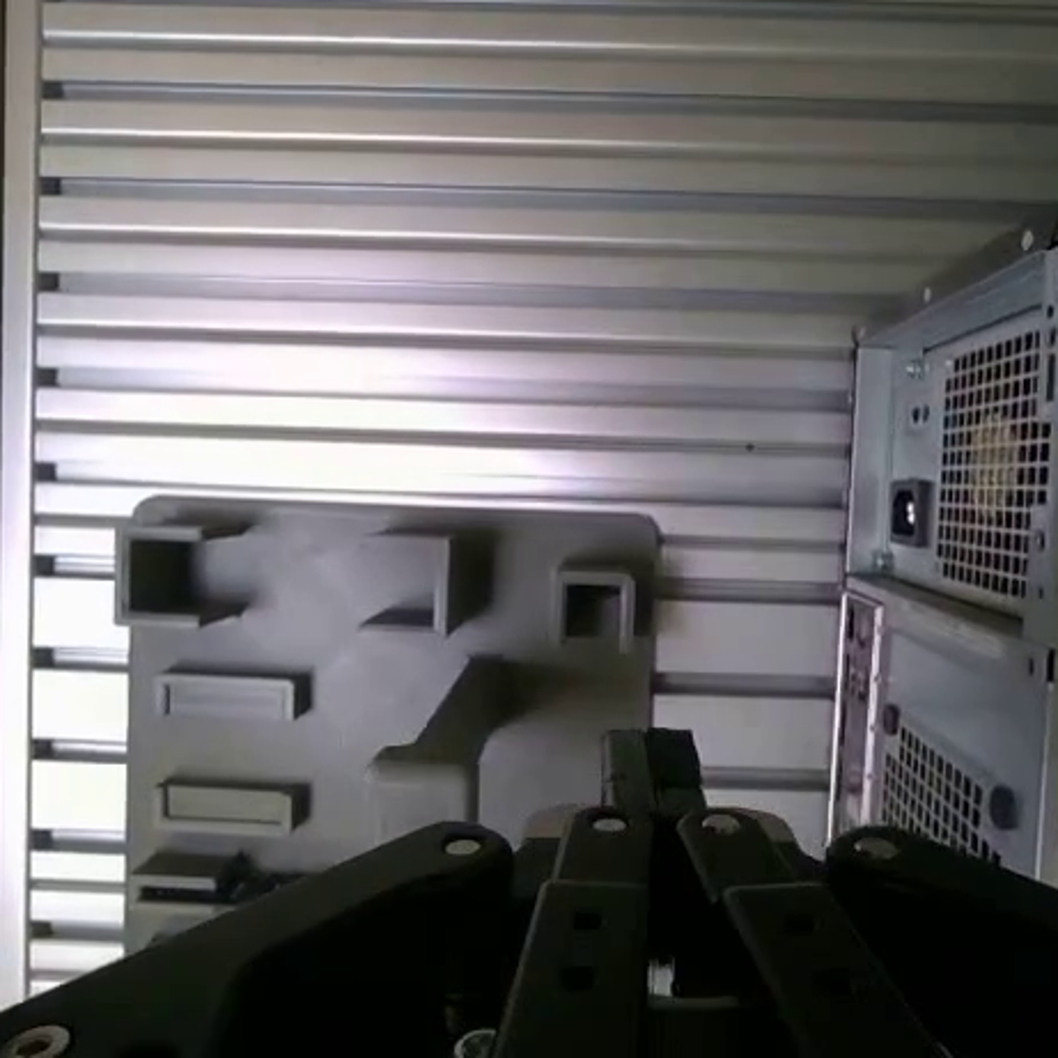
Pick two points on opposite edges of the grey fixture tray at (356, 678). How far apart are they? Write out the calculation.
True size ≈ 21.4 cm
Opposite edges: (131, 724), (648, 724)
Size in pixels = 648 − 131 = 517 px
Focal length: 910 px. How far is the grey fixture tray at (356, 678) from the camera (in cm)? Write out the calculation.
Depth = focal length × true size ÷ size in pixels = 910 × 21.4 ÷ 517 = 37.7 cm
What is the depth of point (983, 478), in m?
0.271
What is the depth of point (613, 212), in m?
0.366
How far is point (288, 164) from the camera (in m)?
0.370
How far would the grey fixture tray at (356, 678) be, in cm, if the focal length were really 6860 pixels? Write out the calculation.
Depth = focal length × true size ÷ size in pixels = 6860 × 21.4 ÷ 517 = 284.0 cm
